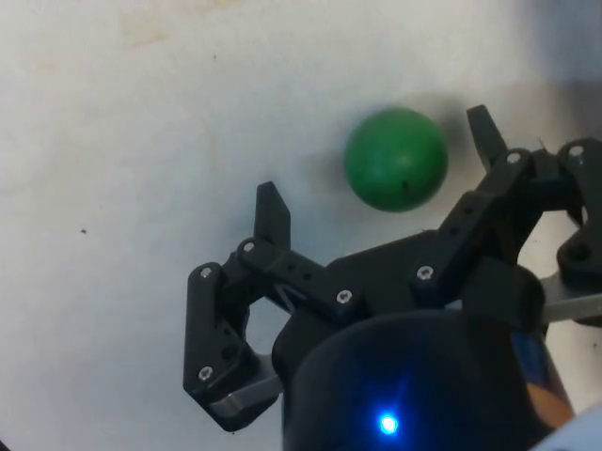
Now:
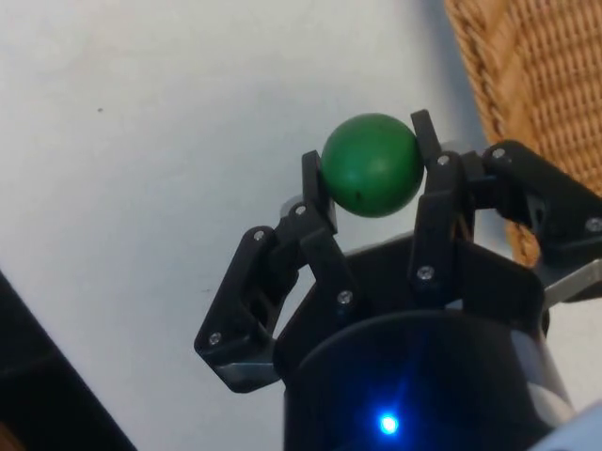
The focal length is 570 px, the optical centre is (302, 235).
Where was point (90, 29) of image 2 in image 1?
[62, 132]
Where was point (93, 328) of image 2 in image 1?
out of view
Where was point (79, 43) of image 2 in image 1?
[47, 150]
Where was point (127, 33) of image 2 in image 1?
[116, 136]
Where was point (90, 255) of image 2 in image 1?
[76, 395]
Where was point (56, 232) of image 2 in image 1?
[31, 371]
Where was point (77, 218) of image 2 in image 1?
[57, 356]
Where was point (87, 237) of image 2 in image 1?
[70, 376]
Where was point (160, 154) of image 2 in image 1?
[166, 284]
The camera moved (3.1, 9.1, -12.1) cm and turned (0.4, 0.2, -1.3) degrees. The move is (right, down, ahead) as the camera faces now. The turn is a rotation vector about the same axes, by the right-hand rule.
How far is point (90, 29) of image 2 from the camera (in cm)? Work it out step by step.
In image 1: (62, 132)
Lens distortion: small
Without the rotation = (62, 132) rotated by (-0.4, -0.2, 1.3) degrees = (62, 131)
Disparity in y = 131 - 29 = 102 px
Pixels from centre = 131 - 235 = -104 px
Depth = (focal length * move down - pixels from centre * move ahead) / disparity = (570 * 9.1 - (-104) * (-12.1)) / 102 = (5187 - 1258.4) / 102 = 3928.6 / 102 = 38.5 cm
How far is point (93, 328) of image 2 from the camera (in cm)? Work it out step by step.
In image 1: out of view, so can't triangulate
Depth ≈ 56.5 cm
